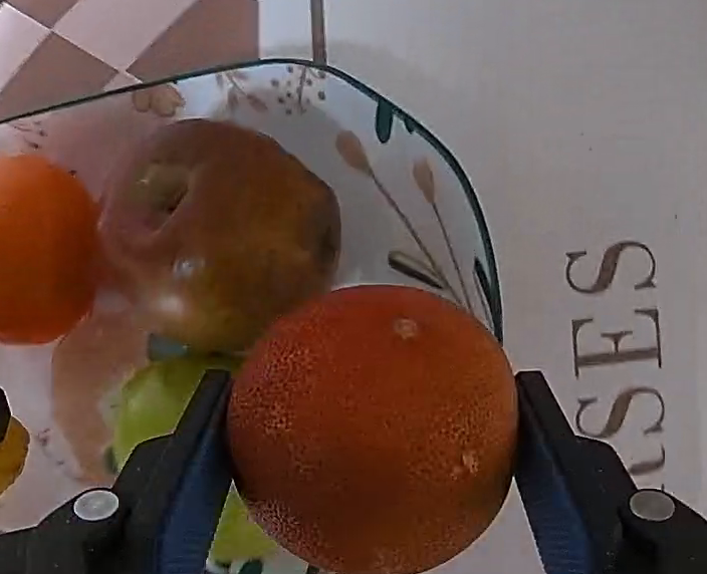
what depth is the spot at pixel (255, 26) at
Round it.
I'd estimate 21 cm.

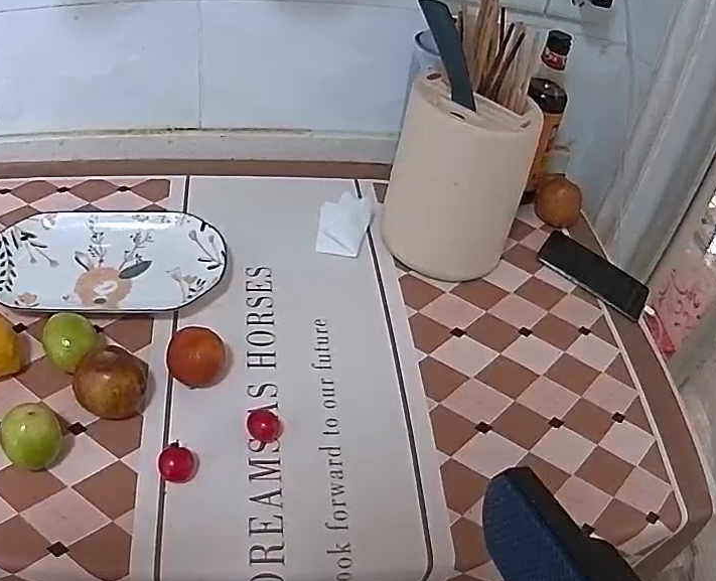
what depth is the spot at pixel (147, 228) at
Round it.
I'd estimate 69 cm.

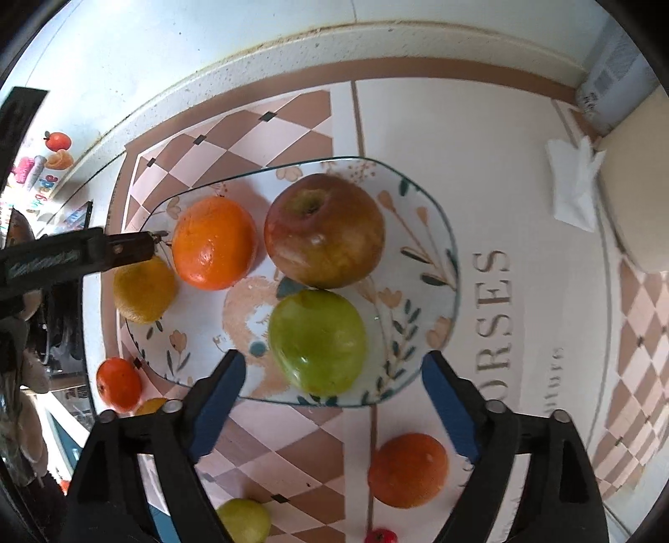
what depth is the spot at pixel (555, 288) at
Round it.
I'd estimate 14 cm.

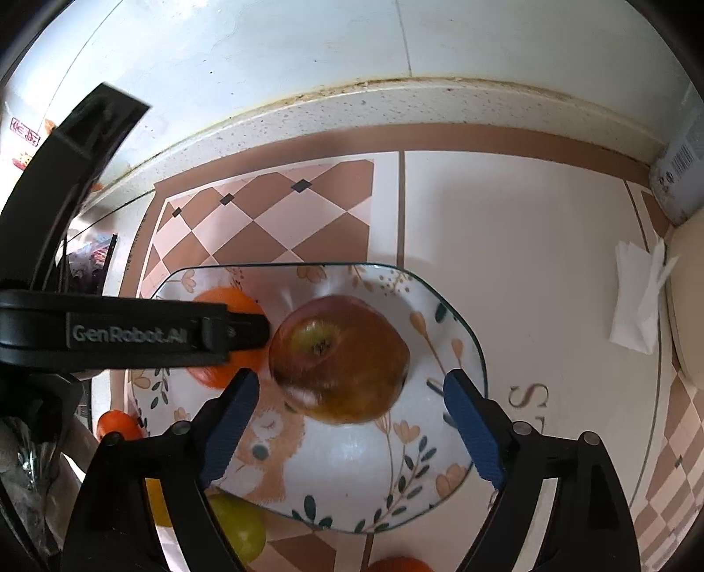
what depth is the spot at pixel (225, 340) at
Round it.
I'd estimate 8 cm.

